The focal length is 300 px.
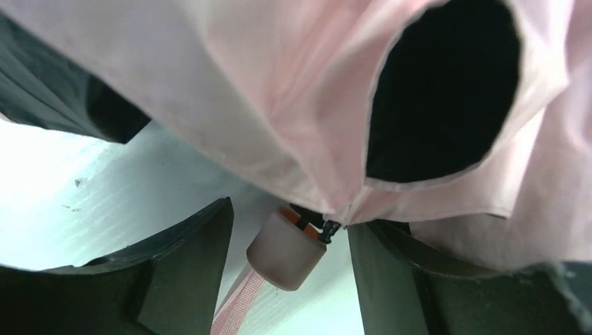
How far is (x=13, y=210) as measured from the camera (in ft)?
0.389

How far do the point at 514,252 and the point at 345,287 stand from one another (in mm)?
138

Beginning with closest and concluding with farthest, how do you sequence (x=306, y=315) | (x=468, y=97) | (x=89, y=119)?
(x=468, y=97) → (x=89, y=119) → (x=306, y=315)

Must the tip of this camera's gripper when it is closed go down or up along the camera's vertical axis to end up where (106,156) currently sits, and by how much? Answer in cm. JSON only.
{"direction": "up", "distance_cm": 2.3}

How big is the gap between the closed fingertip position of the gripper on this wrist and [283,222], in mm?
30

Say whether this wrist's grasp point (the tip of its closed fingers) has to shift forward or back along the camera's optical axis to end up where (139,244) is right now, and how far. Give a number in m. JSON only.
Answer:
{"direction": "back", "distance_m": 0.061}

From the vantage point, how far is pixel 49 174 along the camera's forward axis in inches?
4.78

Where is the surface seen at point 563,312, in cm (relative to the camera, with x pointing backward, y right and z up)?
(-3.1, 2.7, -1.5)

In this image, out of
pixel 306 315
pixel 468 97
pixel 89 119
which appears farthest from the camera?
pixel 306 315

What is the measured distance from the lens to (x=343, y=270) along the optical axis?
19.2cm

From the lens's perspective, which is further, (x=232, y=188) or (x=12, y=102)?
(x=232, y=188)

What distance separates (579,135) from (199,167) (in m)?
0.137

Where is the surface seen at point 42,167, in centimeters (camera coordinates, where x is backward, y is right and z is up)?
(-12.0, -10.3, 0.2)

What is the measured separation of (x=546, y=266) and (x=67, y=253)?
16.1 centimetres

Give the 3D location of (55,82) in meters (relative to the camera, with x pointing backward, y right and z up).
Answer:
(-0.070, -0.057, 0.021)

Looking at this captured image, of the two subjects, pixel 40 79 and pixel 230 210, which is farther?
pixel 230 210

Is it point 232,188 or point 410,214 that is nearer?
point 410,214

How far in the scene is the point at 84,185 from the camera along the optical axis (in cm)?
12.7

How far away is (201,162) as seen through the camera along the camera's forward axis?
0.146 meters

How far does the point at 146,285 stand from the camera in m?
0.067

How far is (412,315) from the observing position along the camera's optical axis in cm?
6.2

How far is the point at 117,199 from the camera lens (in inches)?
5.24

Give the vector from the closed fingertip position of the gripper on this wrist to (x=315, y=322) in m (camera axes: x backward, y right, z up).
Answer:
(-0.040, 0.015, -0.078)

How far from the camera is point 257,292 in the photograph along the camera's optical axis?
0.554 feet

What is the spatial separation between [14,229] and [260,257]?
0.099 m

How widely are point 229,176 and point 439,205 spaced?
0.358 ft

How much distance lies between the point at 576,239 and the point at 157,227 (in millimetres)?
149
